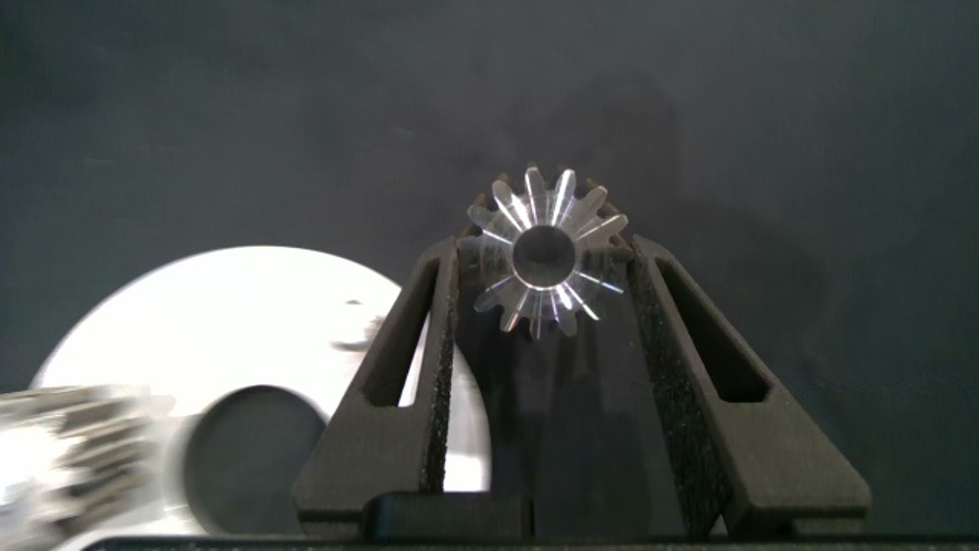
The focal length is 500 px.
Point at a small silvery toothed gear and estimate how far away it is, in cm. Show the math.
Pixel: (542, 244)
Endpoints: (479, 251), (612, 251)
Apparent size = 612 − 479 = 133 px
Actual size ≈ 3.1 cm
Depth = focal length × actual size ÷ apparent size = 500 × 3.1 ÷ 133 = 11.7 cm
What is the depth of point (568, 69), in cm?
18.0
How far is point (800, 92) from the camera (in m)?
0.188
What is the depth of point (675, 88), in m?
0.183
